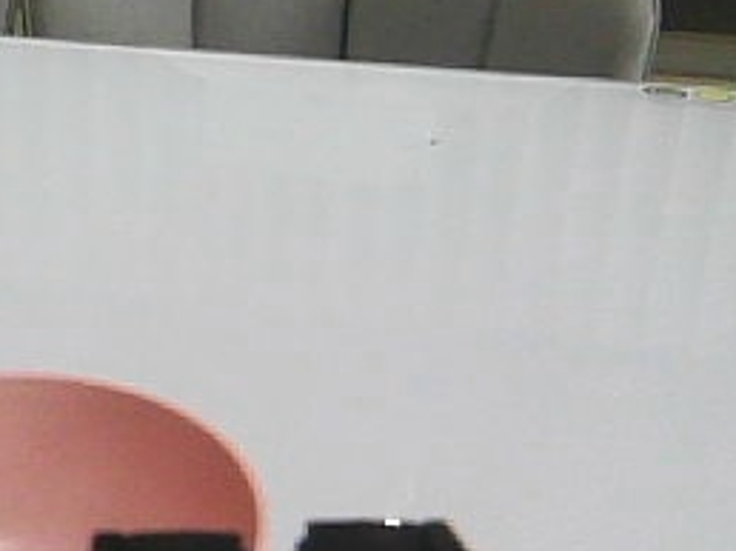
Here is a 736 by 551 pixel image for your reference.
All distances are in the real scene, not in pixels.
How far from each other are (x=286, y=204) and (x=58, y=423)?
27.9 cm

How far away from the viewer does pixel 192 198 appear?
664 mm

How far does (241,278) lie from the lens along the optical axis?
594 mm

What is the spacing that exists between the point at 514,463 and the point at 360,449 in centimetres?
5.3

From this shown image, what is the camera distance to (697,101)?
2.742ft

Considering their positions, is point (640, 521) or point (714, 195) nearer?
point (640, 521)

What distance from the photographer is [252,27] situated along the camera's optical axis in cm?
111.8

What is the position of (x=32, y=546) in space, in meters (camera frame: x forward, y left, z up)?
(0.404, 0.098, -0.079)

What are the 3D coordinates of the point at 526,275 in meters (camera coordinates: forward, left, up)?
(0.617, -0.069, 0.000)

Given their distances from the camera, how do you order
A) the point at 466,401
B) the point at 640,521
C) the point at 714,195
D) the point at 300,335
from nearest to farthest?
the point at 640,521, the point at 466,401, the point at 300,335, the point at 714,195

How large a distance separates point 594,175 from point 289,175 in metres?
0.16

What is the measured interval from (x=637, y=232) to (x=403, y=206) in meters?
0.11

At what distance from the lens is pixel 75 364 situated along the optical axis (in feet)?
1.71

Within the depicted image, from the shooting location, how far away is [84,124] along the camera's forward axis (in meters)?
0.74

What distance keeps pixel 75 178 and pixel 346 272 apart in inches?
6.23

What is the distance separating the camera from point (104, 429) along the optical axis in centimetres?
40.6

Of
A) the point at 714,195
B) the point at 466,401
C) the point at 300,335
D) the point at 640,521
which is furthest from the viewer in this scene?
the point at 714,195

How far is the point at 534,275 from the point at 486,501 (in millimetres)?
173

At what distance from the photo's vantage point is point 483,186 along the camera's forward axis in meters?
0.70

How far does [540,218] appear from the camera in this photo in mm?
672

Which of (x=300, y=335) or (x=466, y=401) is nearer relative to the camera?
(x=466, y=401)

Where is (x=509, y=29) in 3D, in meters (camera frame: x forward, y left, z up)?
(1.073, -0.107, 0.187)
